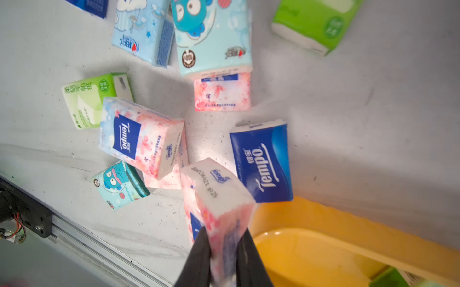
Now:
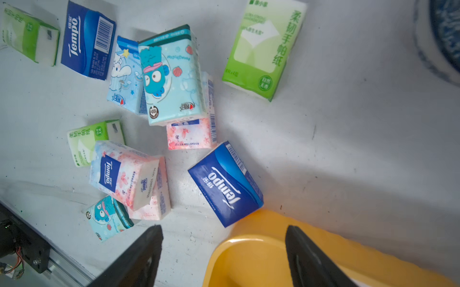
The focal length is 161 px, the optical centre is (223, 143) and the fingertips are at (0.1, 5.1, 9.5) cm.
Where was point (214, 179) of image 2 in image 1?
[257, 156]
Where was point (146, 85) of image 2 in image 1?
[177, 20]
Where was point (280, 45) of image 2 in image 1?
out of view
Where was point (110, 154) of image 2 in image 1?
[126, 114]
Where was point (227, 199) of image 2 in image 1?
[261, 181]
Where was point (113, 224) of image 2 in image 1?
[127, 193]
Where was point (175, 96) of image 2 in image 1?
[220, 37]
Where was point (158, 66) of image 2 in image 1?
out of view
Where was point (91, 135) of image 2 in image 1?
[93, 90]
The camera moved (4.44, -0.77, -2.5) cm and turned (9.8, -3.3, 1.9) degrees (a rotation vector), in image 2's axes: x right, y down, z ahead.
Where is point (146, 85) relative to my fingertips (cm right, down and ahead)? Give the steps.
In image 1: (177, 20)
Lens distortion: small
Without the rotation = (177, 20) rotated by (-9.8, 3.3, -1.9) degrees = (188, 61)
Parallax in x = 188 - 146 = 42 px
Pixels from centre = 188 - 223 = -35 px
Depth = (focal length * move right - pixels from centre * move ahead) / parallax = (161 * 4.44 - (-35) * (-2.5)) / 42 = (714.84 - 87.5) / 42 = 627.34 / 42 = 14.9 cm
Right of the camera ≈ -7.2 cm
Down from the camera ≈ -5.0 cm
Offset = (right, down, depth) - fingertips = (-7.2, -5.0, 14.9) - (0.1, 5.1, 9.5) = (-7.3, -10.1, 5.4) cm
Between the fingers? no
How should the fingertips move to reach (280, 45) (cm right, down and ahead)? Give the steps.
In image 1: out of view, so can't triangulate
Depth by eye ≈ 13.7 cm
Right of the camera ≈ 4.8 cm
Down from the camera ≈ -7.8 cm
Offset = (right, down, depth) - fingertips = (4.8, -7.8, 13.7) - (0.1, 5.1, 9.5) = (4.7, -12.9, 4.2) cm
Between the fingers? no
